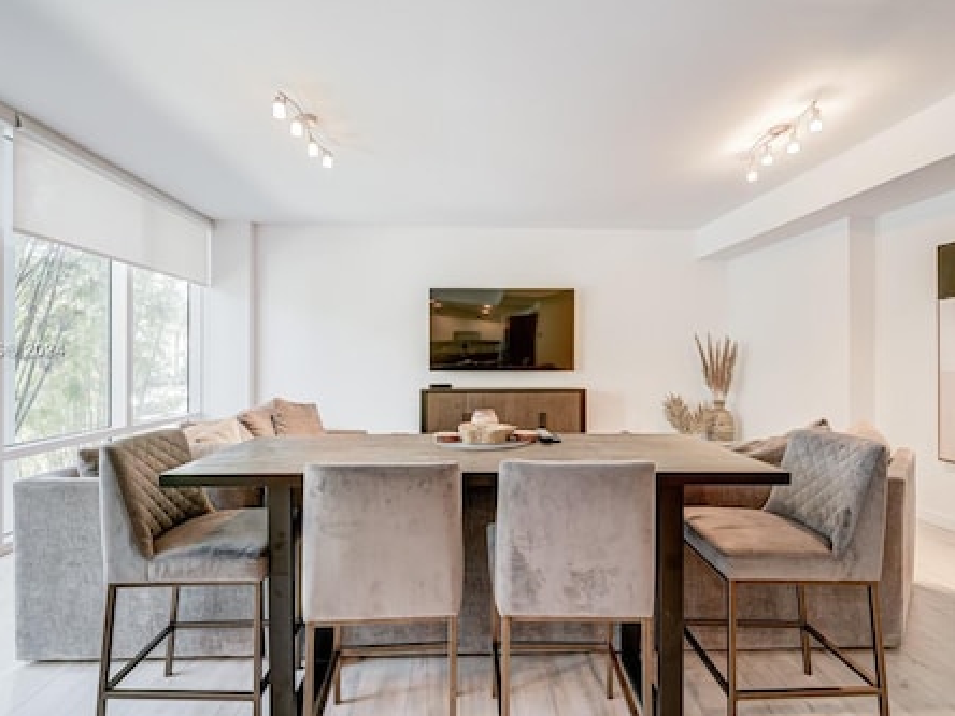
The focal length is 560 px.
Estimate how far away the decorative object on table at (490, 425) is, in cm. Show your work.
Edge pixels: (458, 428), (516, 428)
Real size ≈ 23.1 cm
Size in the image = 516 − 458 = 58 px
Distance from the camera = focal length × real size ÷ size in the image = 560 × 23.1 ÷ 58 = 223.0 cm
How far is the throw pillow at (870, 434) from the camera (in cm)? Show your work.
Edge pixels: (845, 430), (894, 453)
Real size ≈ 24.4 cm
Size in the image = √((894 − 845)² + (453 − 430)²) = 54 px
Distance from the camera = focal length × real size ÷ size in the image = 560 × 24.4 ÷ 54 = 253.0 cm
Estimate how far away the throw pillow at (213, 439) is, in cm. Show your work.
Edge pixels: (188, 444), (243, 425)
Real size ≈ 31.3 cm
Size in the image = √((243 − 188)² + (444 − 425)²) = 58 px
Distance from the camera = focal length × real size ÷ size in the image = 560 × 31.3 ÷ 58 = 302.2 cm
